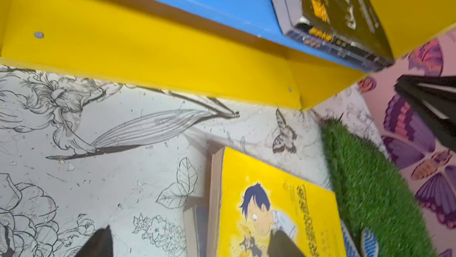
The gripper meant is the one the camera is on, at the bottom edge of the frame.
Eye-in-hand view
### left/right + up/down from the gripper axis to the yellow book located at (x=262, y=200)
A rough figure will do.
It's 9 cm right and 15 cm down in the gripper's frame.

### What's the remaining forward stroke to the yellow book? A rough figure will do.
16 cm or so.

